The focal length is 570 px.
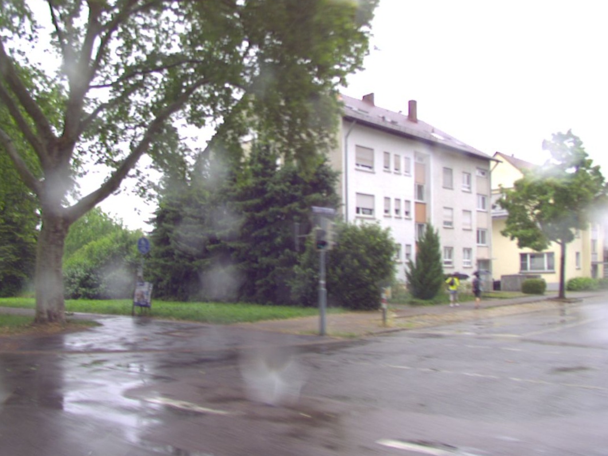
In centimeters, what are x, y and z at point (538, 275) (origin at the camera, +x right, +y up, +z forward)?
(1709, -357, 4531)

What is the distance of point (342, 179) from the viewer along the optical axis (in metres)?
33.4

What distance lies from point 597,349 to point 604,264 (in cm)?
5467

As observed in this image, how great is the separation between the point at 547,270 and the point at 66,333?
48.8 meters

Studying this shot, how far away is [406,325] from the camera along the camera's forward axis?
1927cm

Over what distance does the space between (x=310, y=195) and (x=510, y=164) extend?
111 ft

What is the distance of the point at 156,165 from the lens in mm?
21398

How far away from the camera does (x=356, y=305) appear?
24868mm

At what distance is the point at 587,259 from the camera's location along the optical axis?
57411 millimetres

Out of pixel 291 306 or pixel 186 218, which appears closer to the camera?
pixel 291 306

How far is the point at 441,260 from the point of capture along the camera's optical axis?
31827 millimetres

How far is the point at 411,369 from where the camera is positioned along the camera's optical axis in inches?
384

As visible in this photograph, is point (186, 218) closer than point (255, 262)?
No

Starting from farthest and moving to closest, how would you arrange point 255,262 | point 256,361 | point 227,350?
point 255,262
point 227,350
point 256,361

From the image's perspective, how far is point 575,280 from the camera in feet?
168

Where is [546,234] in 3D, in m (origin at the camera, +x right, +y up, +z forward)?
(14.23, -0.43, 36.76)

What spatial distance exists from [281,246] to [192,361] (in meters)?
18.0

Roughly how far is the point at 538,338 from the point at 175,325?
10446 mm

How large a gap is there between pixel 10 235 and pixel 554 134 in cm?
4028

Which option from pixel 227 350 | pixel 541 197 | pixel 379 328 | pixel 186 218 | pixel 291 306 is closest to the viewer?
pixel 227 350

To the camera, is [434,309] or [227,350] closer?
[227,350]

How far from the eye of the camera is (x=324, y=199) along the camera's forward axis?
96.0ft

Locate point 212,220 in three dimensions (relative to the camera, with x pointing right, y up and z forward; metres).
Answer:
(-5.21, 0.45, 32.07)
